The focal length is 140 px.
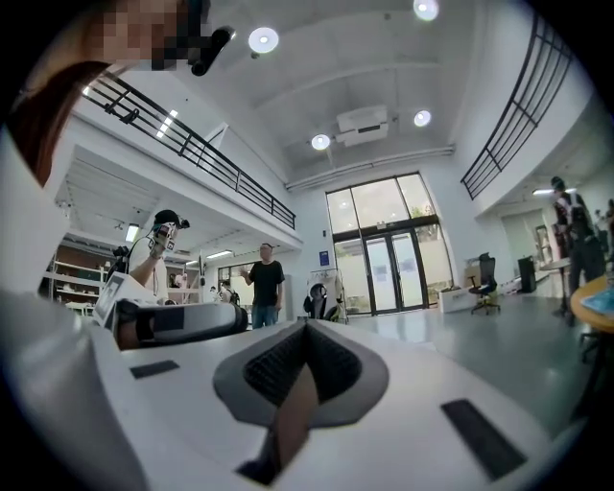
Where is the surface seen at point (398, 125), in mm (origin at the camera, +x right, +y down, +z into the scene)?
(2892, -3894, 3370)

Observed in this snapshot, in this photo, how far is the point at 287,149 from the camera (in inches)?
170.76

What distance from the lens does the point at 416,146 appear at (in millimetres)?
3600

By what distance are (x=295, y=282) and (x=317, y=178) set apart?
344.1cm

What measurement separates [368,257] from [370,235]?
0.677 metres

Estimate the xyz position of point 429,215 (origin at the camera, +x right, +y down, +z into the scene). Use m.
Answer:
(3.674, -0.959, 3.599)

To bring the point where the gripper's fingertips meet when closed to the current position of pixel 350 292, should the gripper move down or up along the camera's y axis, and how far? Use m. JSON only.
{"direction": "down", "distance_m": 1.259}

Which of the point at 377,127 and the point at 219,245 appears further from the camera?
the point at 219,245

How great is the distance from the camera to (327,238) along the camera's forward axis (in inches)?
173.54

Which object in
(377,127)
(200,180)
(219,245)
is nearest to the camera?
(200,180)

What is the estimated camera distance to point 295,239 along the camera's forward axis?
437.6 centimetres

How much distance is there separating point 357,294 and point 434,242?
9.052 ft

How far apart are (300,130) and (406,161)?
3.587 meters

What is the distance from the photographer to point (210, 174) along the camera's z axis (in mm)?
2295

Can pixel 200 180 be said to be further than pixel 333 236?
No

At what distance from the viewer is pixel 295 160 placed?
15.828ft

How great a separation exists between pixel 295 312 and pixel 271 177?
4.219m

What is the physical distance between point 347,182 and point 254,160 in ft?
10.121

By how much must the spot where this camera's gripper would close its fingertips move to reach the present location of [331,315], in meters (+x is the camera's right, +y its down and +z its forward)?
(0.600, 1.674, 3.345)

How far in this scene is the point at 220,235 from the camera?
345.6 cm

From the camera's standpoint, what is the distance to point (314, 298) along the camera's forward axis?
1415 millimetres

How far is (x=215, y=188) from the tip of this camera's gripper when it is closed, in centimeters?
260.8

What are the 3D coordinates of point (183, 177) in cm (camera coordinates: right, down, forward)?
(-176.5, -98.2, 157.4)

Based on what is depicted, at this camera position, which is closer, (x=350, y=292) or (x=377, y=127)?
(x=377, y=127)

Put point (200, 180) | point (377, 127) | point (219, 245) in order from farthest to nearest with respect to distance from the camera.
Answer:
point (219, 245)
point (377, 127)
point (200, 180)

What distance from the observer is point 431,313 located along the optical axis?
104.99 inches

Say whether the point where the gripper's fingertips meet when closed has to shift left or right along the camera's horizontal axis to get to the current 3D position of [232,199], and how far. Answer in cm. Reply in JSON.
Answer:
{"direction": "left", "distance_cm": 133.7}
